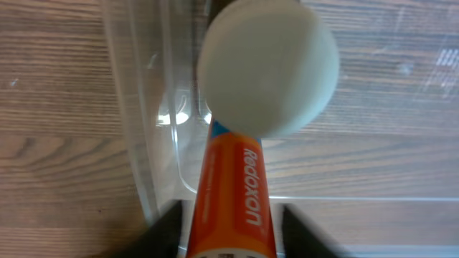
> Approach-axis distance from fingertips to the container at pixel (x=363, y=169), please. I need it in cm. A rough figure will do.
11
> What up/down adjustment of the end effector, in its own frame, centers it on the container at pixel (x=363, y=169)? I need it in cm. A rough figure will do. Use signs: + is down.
6
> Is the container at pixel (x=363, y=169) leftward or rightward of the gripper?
right
